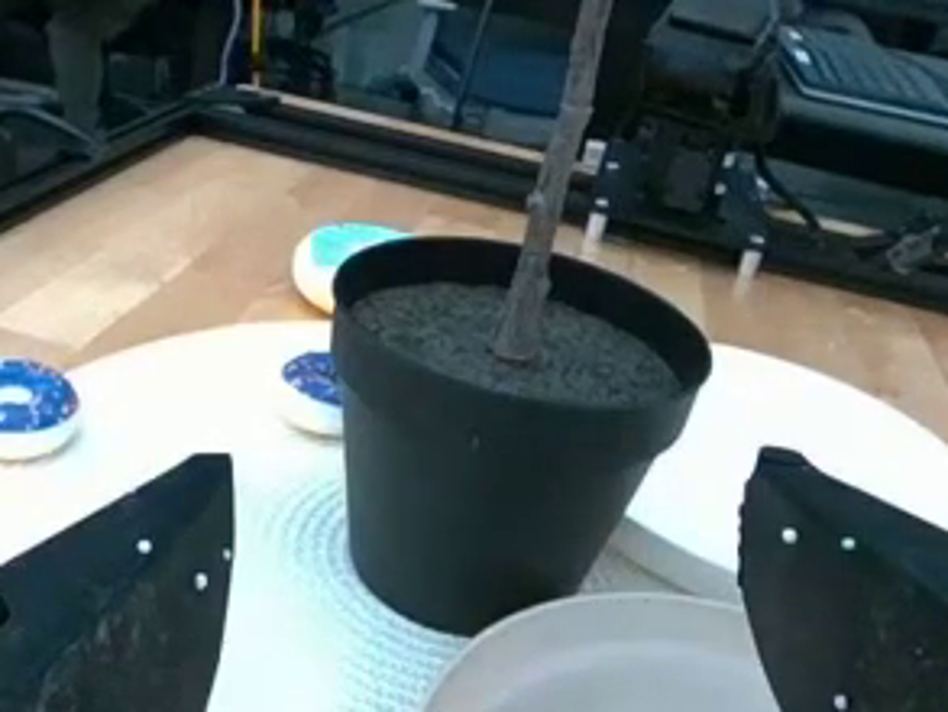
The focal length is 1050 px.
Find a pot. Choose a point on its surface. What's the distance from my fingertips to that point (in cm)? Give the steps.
Where the fingertips would meet: at (494, 506), depth ≈ 11.0 cm
Pot: at (509, 428), depth ≈ 29.0 cm
Forward = object depth − fingertip depth = 29.0 − 11.0 = 18.0 cm
Right of the fingertips ≈ 2.1 cm
Down from the fingertips ≈ 1.0 cm
Total distance = √(forward² + right² + down²) = √(18.0² + 2.1² + 1.0²) = 18.1 cm
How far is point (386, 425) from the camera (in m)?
0.31
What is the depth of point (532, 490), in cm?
30.4
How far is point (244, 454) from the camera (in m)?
0.41
